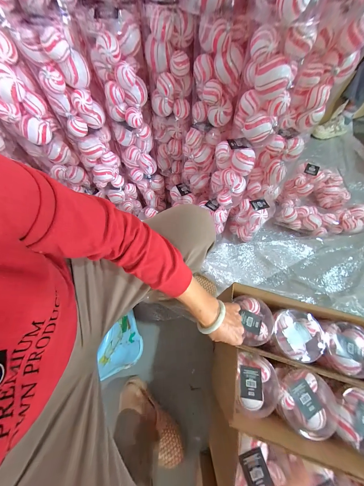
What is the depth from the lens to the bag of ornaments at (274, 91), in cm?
40.9
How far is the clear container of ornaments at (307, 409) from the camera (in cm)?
42.9
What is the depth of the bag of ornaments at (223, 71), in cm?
45.0
